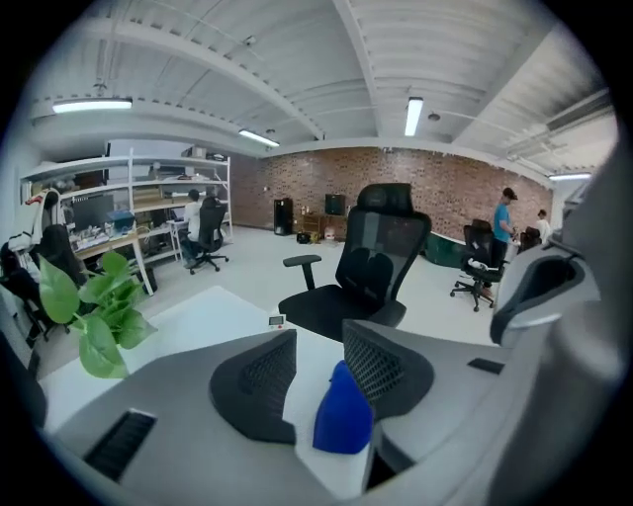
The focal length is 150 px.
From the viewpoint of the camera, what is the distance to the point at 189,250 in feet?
6.12

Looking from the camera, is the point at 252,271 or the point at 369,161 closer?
the point at 252,271

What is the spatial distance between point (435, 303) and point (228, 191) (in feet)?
13.78

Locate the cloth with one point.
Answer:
(342, 416)

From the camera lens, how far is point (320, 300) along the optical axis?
83.1 centimetres

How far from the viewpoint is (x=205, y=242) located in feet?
5.77

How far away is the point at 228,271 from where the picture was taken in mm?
2006

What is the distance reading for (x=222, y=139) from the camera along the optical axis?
2.71 meters

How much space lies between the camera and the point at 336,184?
3604mm

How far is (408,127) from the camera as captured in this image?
1.91 m

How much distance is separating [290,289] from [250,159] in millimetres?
4779

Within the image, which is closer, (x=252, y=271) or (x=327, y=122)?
(x=252, y=271)

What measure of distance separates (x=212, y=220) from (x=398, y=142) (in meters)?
4.01

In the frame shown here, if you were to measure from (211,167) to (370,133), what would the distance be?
3853 mm

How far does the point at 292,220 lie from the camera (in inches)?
168.40

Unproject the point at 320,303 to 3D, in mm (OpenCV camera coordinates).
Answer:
(12, 306, 806)

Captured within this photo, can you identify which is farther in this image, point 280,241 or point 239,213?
point 239,213

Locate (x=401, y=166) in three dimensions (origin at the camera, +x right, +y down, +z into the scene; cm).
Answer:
(190.6, -192.8, 294.3)
